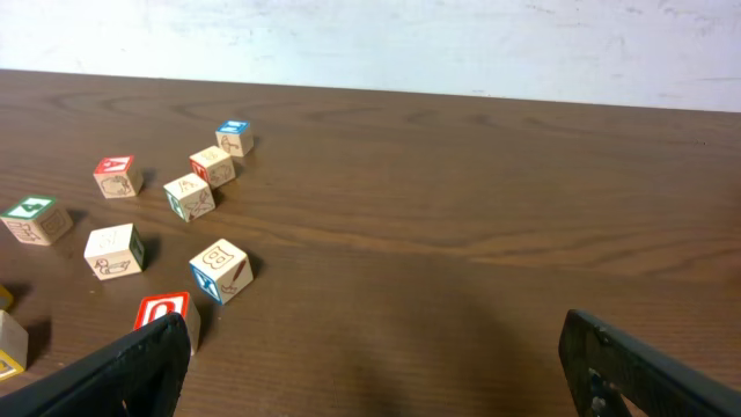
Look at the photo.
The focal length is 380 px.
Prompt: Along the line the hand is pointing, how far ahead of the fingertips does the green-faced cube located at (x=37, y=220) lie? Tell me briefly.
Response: Around 0.199 m forward.

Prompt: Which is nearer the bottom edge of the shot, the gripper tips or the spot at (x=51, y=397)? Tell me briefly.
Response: The spot at (x=51, y=397) is closer to the bottom edge than the gripper tips.

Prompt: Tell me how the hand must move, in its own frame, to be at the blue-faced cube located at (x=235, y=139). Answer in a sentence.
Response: The gripper should go 0.147 m to the left, 0.033 m down and 0.333 m forward.

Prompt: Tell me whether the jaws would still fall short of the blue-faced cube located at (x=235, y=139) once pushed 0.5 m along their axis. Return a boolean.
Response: false

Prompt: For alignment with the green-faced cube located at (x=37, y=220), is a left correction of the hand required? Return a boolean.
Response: true

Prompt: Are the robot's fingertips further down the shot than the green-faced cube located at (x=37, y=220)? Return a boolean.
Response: True.

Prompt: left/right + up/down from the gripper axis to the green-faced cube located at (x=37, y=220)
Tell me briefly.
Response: It's 0.272 m to the left and 0.066 m down.

